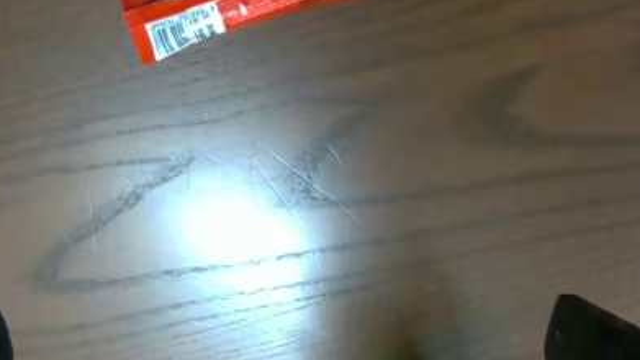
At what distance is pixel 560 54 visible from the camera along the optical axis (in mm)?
246

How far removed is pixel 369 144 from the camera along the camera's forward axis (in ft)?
0.833

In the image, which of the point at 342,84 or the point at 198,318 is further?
the point at 198,318

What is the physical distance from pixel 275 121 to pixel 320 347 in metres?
0.133

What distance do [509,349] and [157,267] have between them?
0.200 m

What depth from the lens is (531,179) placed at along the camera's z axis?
0.270m

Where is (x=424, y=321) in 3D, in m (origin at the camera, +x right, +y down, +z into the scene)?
(0.056, 0.077, 0.299)

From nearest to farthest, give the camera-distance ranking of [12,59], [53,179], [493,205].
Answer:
[12,59], [53,179], [493,205]

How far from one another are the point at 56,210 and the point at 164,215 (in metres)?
0.053

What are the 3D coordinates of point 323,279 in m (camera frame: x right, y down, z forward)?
(0.001, 0.051, 0.281)

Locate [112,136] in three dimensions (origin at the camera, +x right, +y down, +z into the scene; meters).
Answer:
(-0.097, -0.020, 0.239)

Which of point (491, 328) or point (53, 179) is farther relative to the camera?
point (491, 328)

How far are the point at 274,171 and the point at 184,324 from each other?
0.102 m

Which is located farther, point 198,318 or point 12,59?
point 198,318

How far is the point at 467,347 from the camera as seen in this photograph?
1.015ft

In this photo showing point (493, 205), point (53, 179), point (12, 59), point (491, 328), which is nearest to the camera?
point (12, 59)

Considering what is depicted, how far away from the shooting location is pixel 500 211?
27.6cm

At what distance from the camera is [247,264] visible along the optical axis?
0.897 feet

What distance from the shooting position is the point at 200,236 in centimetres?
26.4

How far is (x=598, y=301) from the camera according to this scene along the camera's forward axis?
0.305 m

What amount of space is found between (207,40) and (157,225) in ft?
0.312

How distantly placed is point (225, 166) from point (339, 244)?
0.234 feet

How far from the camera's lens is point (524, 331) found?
1.011ft
